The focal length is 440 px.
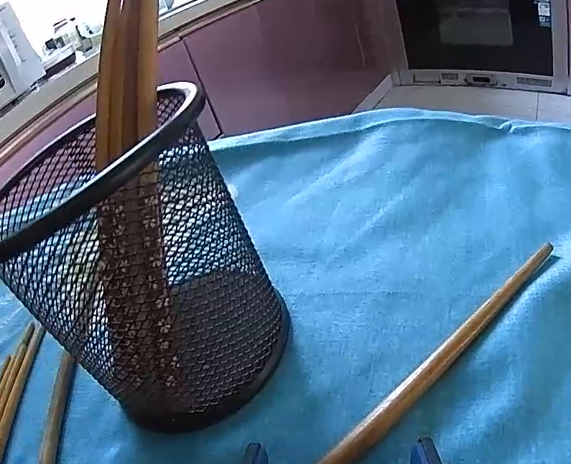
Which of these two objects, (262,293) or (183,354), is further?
(262,293)

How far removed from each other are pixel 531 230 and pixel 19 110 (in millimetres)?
859

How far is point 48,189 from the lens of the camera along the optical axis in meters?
0.16

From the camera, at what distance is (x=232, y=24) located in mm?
1207

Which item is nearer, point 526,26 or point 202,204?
point 202,204

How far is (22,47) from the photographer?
847 mm

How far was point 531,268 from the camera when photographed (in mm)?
153

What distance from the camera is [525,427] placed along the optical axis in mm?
109

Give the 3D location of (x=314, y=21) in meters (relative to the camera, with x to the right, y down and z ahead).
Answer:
(0.087, -0.839, 1.599)

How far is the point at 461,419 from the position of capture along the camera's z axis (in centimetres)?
11.8

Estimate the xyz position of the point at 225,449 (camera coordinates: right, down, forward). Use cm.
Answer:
(-2.2, 7.3, 13.8)

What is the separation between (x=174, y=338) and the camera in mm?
131

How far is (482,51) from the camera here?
195.9cm

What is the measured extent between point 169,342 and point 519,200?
0.17 metres

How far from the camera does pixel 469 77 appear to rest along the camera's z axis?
2088mm

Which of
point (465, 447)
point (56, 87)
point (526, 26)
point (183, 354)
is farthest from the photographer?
point (526, 26)

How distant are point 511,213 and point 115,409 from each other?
19.7 centimetres

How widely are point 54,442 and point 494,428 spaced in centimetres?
18.2

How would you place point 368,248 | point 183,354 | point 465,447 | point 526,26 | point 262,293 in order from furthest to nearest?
point 526,26 → point 368,248 → point 262,293 → point 183,354 → point 465,447

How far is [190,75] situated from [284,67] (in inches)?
18.15

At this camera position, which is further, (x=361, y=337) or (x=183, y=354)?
(x=361, y=337)

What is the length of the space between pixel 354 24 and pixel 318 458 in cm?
209.2

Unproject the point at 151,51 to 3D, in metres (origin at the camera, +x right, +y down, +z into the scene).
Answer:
(-0.049, -0.068, 0.148)
